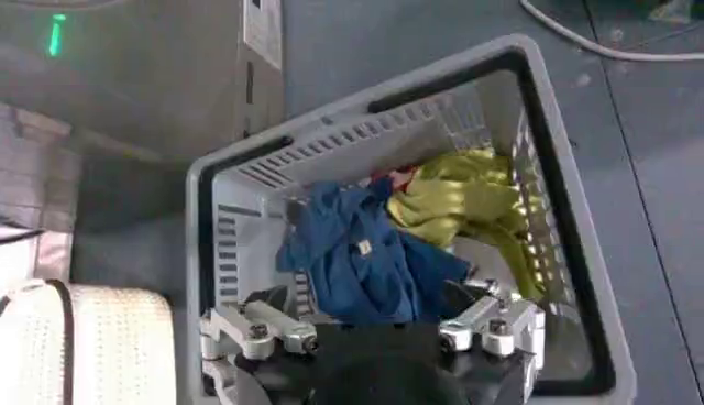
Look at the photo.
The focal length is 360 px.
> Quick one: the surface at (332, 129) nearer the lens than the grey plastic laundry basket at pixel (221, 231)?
yes
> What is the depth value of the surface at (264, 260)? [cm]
approximately 52 centimetres
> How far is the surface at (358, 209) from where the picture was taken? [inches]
approximately 18 inches
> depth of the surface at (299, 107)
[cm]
approximately 68 centimetres
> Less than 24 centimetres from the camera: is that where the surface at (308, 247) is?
no
